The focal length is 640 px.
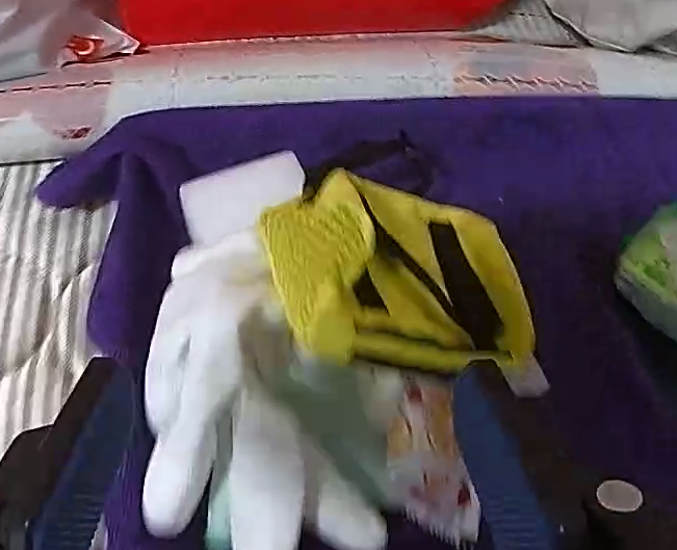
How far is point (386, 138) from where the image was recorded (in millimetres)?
287

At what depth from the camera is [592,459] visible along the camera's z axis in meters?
0.235

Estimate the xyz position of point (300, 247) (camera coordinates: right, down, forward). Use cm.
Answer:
(-1.2, -0.8, 19.3)

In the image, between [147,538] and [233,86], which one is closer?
[147,538]

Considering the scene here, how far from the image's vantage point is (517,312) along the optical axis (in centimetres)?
23.2

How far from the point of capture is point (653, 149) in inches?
11.94

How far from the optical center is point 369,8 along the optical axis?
1.109ft

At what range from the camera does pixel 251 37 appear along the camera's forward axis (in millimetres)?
344

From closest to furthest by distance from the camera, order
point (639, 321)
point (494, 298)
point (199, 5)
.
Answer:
point (494, 298) < point (639, 321) < point (199, 5)

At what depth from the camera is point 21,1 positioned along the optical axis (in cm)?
26.6

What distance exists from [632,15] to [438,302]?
24.5 cm

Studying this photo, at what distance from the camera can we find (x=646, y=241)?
0.866ft

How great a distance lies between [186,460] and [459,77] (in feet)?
0.709

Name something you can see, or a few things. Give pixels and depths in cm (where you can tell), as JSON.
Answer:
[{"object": "yellow mesh pouch", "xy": [398, 287]}, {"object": "white glove", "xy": [242, 422], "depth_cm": 18.6}, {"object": "rolled sheet", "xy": [304, 72], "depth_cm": 28.7}, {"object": "purple towel", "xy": [565, 193], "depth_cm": 30.2}, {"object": "white sponge", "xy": [242, 199], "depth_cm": 24.1}]

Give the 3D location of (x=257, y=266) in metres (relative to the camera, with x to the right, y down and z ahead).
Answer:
(-0.025, -0.002, 0.198)

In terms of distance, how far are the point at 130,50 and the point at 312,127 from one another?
13.4cm

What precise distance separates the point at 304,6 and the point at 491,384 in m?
0.283

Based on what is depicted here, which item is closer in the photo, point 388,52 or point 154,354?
point 154,354
